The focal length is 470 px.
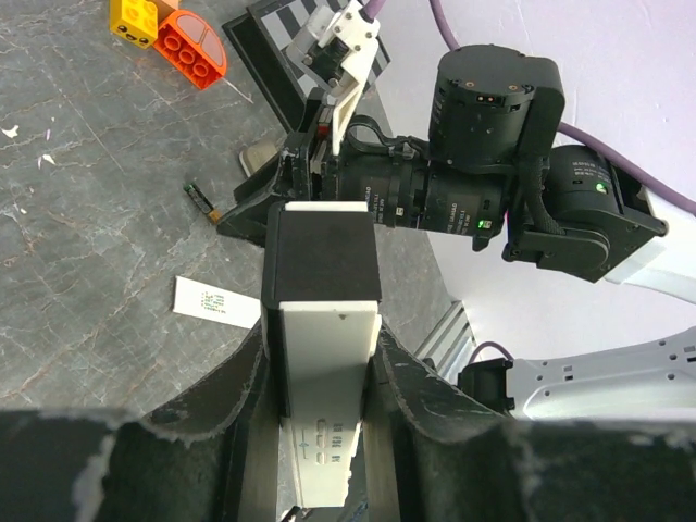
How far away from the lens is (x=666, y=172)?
67.7 cm

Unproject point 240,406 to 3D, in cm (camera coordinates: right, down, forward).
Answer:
(-1.8, 2.4, 7.7)

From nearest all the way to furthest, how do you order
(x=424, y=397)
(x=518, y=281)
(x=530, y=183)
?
1. (x=424, y=397)
2. (x=530, y=183)
3. (x=518, y=281)

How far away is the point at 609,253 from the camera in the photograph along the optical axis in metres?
0.31

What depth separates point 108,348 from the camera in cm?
30.6

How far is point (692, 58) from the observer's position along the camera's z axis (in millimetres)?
628

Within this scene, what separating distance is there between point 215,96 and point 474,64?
0.28 meters

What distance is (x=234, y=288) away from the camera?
413mm

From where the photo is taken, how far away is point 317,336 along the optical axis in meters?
0.10

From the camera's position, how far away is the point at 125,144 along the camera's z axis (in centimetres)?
35.4

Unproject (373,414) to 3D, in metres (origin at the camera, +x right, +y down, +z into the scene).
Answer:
(0.005, 0.031, 0.094)

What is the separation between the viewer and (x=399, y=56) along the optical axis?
78.7cm

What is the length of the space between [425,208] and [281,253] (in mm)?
224

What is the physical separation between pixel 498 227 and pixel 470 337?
1.924 feet

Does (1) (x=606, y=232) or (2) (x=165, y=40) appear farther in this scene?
(2) (x=165, y=40)

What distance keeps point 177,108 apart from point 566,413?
47.4 centimetres

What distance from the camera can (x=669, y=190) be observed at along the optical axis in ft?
1.05

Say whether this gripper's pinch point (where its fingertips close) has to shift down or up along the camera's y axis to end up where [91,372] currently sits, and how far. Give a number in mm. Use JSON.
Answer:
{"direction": "down", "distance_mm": 53}

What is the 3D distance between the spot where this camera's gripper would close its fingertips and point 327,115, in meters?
0.19

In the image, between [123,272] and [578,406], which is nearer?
[123,272]

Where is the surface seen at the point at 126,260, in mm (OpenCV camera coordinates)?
(-160, 0, 332)

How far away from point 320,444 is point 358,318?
63 mm

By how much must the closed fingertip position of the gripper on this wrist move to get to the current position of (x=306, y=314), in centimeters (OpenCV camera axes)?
(0.0, -0.8, -5.7)

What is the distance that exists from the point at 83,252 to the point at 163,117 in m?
0.14

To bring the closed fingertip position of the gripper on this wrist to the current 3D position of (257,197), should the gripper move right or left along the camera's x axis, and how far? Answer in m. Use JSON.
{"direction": "left", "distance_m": 0.056}

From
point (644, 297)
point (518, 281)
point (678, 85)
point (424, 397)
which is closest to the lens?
point (424, 397)

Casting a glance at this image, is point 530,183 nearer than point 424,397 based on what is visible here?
No
